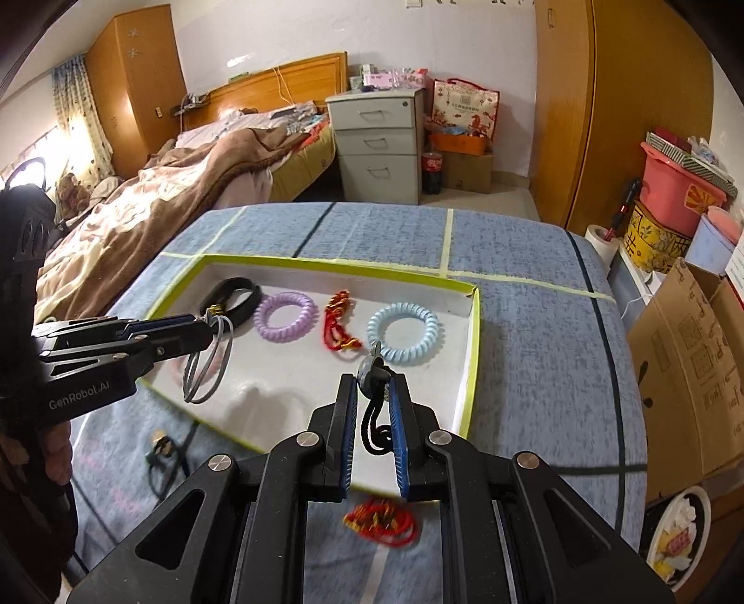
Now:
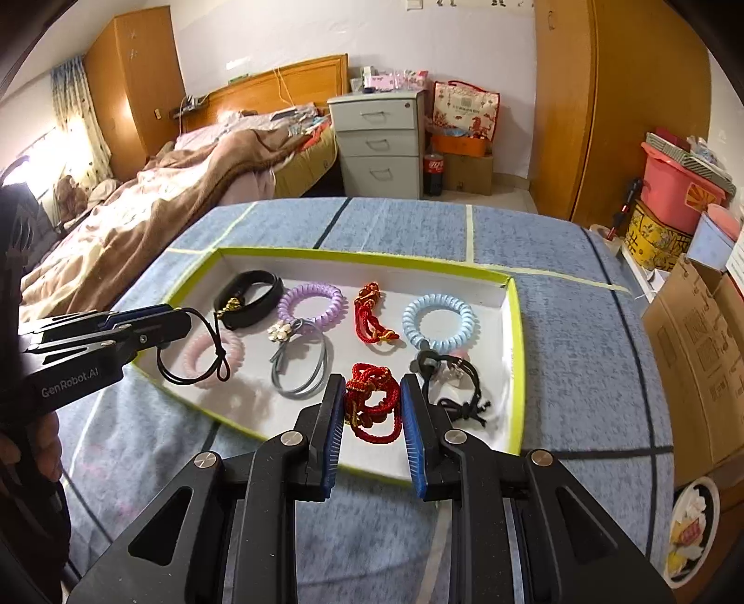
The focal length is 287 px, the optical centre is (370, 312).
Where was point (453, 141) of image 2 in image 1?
[452, 139]
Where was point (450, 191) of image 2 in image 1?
[449, 189]
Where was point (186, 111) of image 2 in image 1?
[187, 109]
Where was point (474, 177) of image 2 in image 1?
[473, 175]
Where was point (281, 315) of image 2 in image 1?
[256, 323]
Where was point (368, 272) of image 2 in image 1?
[340, 280]
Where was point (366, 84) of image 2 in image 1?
[365, 82]
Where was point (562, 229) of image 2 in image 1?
[546, 233]
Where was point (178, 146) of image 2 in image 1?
[179, 143]
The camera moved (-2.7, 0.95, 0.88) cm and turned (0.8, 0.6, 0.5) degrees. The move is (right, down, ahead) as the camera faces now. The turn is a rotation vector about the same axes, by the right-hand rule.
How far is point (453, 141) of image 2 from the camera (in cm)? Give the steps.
Match in image 1: (452, 139)
Lens distortion: too large to triangulate
Depth ≈ 121.5 cm
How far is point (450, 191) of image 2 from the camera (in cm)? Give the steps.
Match in image 1: (449, 189)
Lens distortion: too large to triangulate
Depth ≈ 142.7 cm
